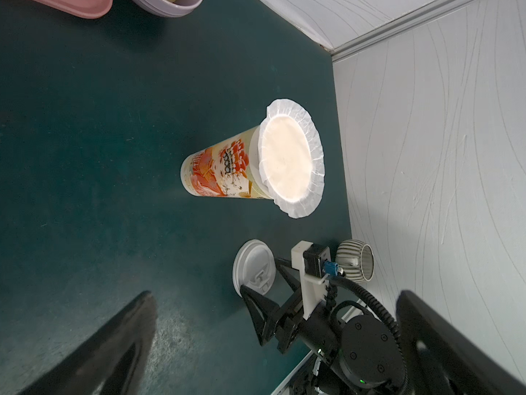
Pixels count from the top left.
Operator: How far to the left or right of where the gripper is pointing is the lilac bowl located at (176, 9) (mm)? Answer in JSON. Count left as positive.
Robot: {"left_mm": 120}
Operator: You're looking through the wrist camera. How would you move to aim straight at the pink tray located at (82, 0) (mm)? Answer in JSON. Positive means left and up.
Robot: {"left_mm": 212, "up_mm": 124}
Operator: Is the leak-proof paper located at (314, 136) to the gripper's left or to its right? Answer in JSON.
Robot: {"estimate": "right"}
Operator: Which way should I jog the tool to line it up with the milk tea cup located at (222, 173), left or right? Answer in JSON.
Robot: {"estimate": "left"}
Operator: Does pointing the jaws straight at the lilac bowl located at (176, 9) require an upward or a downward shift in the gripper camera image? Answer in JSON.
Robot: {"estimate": "up"}
